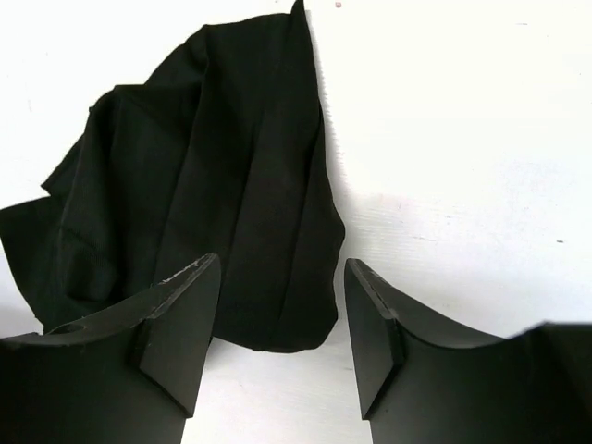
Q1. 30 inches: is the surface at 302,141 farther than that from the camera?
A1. Nope.

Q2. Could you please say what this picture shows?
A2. The picture shows a crumpled piece of black cloth on a white surface, with the two dark fingers of a gripper in the foreground.

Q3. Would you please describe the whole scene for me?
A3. A piece of black fabric lies loosely folded and wrinkled on a white surface. Two dark gripper fingers reach in from the bottom corners, and the left one overlaps part of the fabric. The right side of the surface is mostly empty, apart from a few small marks.

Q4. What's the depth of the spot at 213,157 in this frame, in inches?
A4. 13.0 inches.

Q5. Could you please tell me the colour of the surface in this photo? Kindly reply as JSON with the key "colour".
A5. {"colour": "white"}

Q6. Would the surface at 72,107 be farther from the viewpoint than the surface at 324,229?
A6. Yep.

